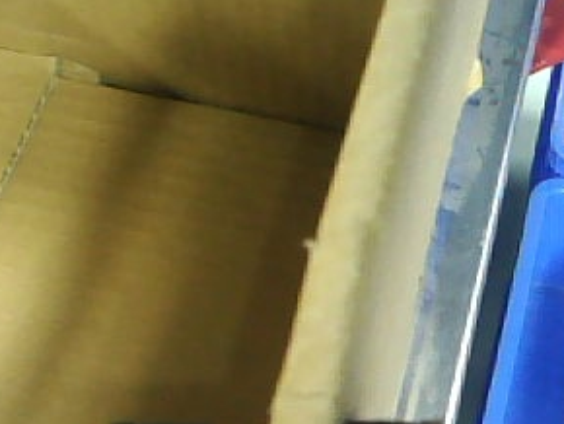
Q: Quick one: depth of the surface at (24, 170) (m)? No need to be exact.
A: 0.34m.
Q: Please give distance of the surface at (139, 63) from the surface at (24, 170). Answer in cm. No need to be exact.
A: 6cm.
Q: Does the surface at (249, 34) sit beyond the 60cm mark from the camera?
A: No.
